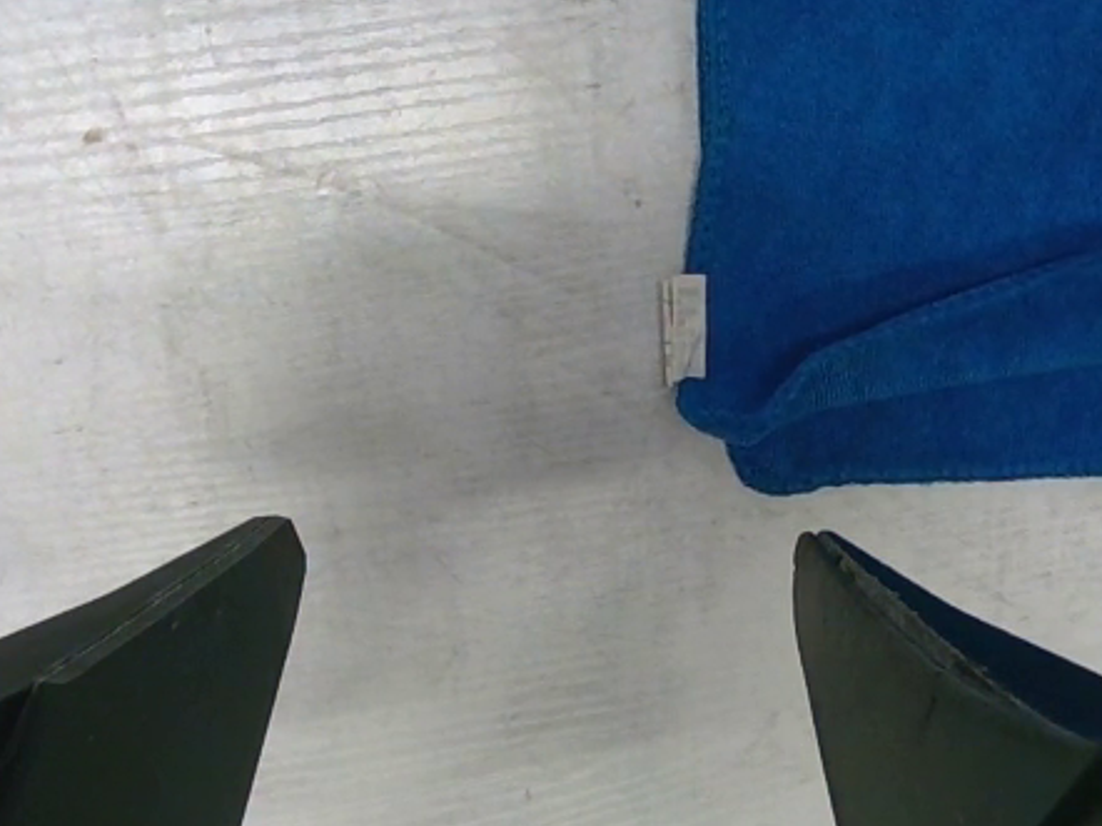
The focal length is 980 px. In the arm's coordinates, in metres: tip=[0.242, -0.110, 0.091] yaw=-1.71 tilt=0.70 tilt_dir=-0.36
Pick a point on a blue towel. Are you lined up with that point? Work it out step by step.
Blue towel: pixel (1038, 183)
Where the gripper would land if lowered vertically: (495, 444)
Error right in the image ~ 0.129 m
Error up in the image ~ 0.060 m
Image right, in the arm's axes = (cos(yaw), sin(yaw)) = (cos(-1.71), sin(-1.71)) = (-0.139, -0.990)
Image up, in the arm's axes = (-sin(yaw), cos(yaw)) = (0.990, -0.139)
Move = error right * image right + error up * image up = 0.129 * (-0.139, -0.990) + 0.060 * (0.990, -0.139) = (0.041, -0.136) m
New position = tip + move = (0.242, -0.110) + (0.041, -0.136) = (0.283, -0.246) m
Length of the move = sqrt(0.041**2 + (-0.136)**2) = 0.142 m
Lined up (within 0.02 m)? 0.142 >= 0.02, so no
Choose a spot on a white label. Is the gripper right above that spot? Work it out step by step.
White label: pixel (684, 295)
Where the gripper would land if lowered vertically: (495, 444)
Error right in the image ~ 0.044 m
Error up in the image ~ 0.034 m
Image right, in the arm's axes = (cos(yaw), sin(yaw)) = (cos(-1.71), sin(-1.71)) = (-0.139, -0.990)
Image up, in the arm's axes = (-sin(yaw), cos(yaw)) = (0.990, -0.139)
Move = error right * image right + error up * image up = 0.044 * (-0.139, -0.990) + 0.034 * (0.990, -0.139) = (0.028, -0.048) m
New position = tip + move = (0.242, -0.110) + (0.028, -0.048) = (0.270, -0.158) m
Length of the move = sqrt(0.028**2 + (-0.048)**2) = 0.056 m
Lined up (within 0.02 m)? 0.056 >= 0.02, so no
